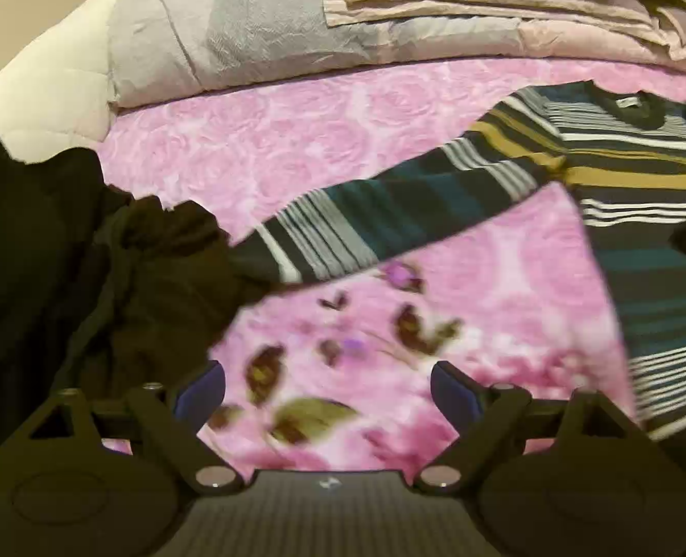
extra camera distance point (301,143) compared to point (69,338): 20 centimetres
point (651,396) depth from viewpoint: 25 centimetres
the sleeve at (388,218) depth from viewpoint: 39 centimetres
